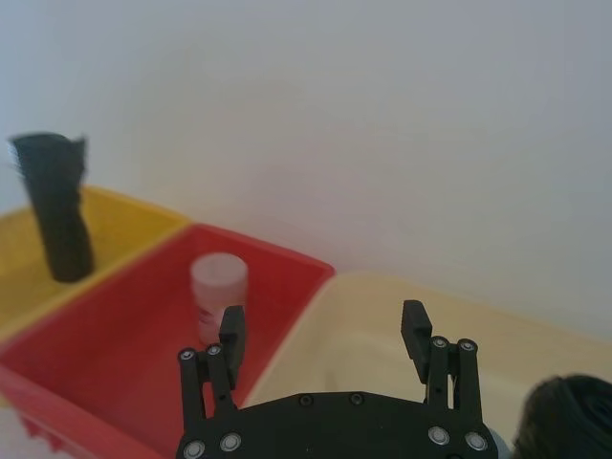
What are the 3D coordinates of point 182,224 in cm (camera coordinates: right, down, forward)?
(-13.9, -0.6, 41.7)

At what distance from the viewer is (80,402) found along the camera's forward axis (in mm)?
296

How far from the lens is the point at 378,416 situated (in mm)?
108

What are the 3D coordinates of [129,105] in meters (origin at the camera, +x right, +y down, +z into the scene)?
(-0.220, -0.153, 0.460)

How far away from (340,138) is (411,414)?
30.7 centimetres

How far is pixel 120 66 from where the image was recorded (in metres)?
0.438

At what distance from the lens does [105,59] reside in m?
0.442

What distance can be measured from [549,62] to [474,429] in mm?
293

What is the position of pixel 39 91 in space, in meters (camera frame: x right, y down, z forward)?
(-0.366, -0.189, 0.508)

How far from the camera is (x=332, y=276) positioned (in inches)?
14.07

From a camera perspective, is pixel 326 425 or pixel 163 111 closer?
pixel 326 425

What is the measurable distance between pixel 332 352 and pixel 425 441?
0.247m

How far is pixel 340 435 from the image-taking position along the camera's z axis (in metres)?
0.103

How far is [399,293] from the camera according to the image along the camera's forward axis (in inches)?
13.39

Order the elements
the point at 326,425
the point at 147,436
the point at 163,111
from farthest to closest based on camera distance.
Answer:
the point at 163,111 > the point at 147,436 > the point at 326,425

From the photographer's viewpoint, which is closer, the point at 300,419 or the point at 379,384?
the point at 300,419

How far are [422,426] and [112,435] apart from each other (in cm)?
17.9

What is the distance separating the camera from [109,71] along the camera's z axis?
0.447 meters

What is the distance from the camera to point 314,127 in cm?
38.3

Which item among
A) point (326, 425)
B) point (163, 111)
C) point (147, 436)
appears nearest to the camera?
point (326, 425)

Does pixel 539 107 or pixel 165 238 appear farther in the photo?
pixel 165 238

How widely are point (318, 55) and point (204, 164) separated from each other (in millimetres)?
194

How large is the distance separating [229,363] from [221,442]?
0.046 metres
